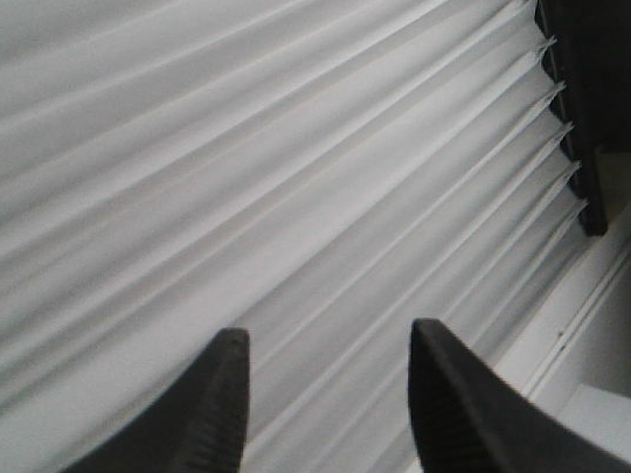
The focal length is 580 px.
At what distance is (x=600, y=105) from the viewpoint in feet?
7.671

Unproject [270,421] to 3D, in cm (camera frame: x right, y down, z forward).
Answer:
(-8.1, 33.4, 106.5)

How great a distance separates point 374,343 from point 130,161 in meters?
0.690

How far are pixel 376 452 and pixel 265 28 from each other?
3.138 feet

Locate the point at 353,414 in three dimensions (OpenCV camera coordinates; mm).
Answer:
(84, 390, 1290)

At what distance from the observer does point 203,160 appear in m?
0.946

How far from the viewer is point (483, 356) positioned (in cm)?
128.8

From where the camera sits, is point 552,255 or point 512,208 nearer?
point 512,208

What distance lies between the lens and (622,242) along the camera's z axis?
2.144 m

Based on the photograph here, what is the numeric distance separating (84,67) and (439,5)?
898mm

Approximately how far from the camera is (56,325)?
32.06 inches

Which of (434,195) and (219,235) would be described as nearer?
(219,235)

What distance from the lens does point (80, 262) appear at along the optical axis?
0.853m

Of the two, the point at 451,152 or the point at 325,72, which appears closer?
the point at 325,72

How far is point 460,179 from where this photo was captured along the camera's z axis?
146.9 centimetres

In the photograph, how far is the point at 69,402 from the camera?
2.741ft

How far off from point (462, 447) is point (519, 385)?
1388mm

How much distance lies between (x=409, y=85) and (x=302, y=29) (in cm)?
32.4

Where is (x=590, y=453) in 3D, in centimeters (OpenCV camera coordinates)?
(3.4, 2.7, 7.2)

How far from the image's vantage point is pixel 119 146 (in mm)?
877

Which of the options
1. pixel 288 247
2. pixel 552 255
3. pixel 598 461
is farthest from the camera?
pixel 552 255

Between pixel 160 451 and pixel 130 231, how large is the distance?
86.1cm

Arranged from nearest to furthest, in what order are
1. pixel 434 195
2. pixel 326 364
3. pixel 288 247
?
1. pixel 288 247
2. pixel 326 364
3. pixel 434 195
